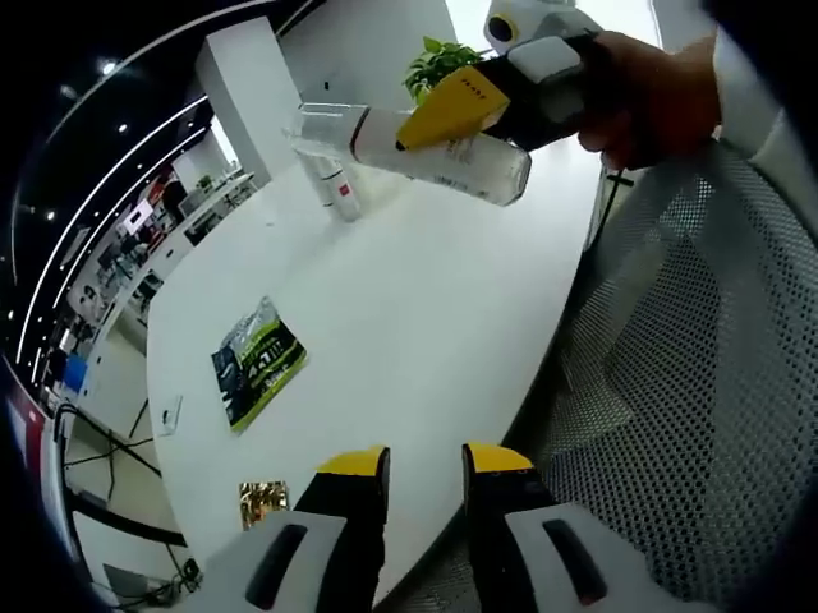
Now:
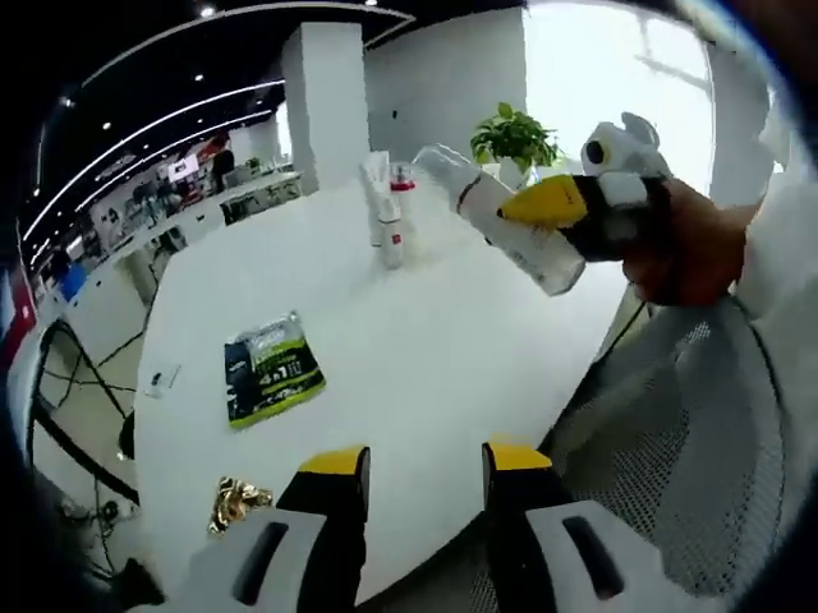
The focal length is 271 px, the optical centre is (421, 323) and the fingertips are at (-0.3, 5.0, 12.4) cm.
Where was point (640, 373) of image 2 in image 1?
[641, 248]
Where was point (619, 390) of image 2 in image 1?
[619, 274]
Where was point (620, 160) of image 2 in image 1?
[531, 29]
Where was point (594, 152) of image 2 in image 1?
[500, 30]
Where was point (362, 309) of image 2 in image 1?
[327, 269]
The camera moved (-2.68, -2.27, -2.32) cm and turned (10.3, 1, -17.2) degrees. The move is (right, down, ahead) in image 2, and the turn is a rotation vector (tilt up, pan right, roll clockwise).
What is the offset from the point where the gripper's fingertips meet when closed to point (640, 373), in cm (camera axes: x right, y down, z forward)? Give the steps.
Match in image 1: (641, 248)
Lens distortion: too large to triangulate
Depth ≈ 18.2 cm
Right of the camera ≈ 19.9 cm
Down from the camera ≈ 4.5 cm
Offset = (right, down, depth) - fingertips = (19.9, 4.5, 18.2) - (-0.3, 5.0, 12.4) = (20.2, -0.5, 5.8) cm
Between the fingers? no
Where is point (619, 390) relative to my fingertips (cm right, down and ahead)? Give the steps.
Match in image 1: (619, 274)
Lens distortion: too large to triangulate
Depth ≈ 19.7 cm
Right of the camera ≈ 18.5 cm
Down from the camera ≈ 6.2 cm
Offset = (right, down, depth) - fingertips = (18.5, 6.2, 19.7) - (-0.3, 5.0, 12.4) = (18.8, 1.2, 7.3) cm
Between the fingers? no
